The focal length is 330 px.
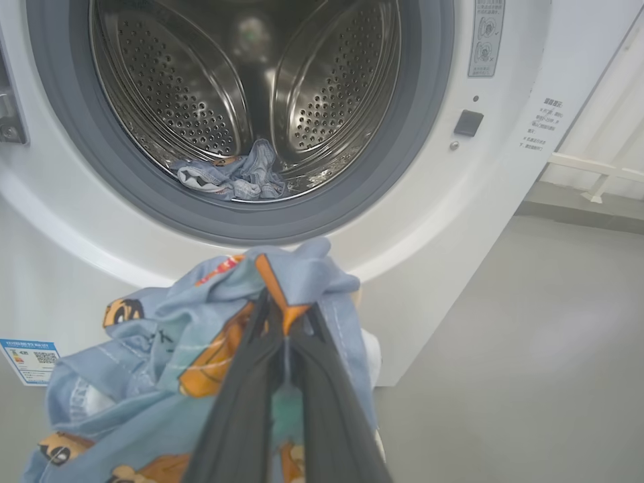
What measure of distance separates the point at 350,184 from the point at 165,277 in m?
0.219

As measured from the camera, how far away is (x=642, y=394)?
26.12 inches

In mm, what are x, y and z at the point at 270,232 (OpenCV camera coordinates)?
(-53, -9, 336)

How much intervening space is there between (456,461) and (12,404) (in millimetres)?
630

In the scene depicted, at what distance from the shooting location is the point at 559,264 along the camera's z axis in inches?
40.22

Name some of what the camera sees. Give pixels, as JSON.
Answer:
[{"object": "clothes", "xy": [154, 342]}]

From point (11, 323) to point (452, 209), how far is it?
493mm

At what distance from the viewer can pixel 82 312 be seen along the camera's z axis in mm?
333

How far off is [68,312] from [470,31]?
46.1cm

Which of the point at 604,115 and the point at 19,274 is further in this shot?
the point at 604,115

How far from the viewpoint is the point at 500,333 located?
2.398 ft

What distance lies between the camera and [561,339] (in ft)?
2.478

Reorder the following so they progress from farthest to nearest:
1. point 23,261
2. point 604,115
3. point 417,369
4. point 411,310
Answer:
point 604,115 > point 417,369 > point 411,310 > point 23,261

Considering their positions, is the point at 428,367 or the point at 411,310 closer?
the point at 411,310

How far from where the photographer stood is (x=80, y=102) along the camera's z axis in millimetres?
221

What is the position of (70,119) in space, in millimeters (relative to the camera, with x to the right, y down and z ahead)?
(-190, -93, 225)

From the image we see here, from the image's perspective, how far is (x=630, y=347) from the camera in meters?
0.775

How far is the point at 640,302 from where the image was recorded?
0.937 metres
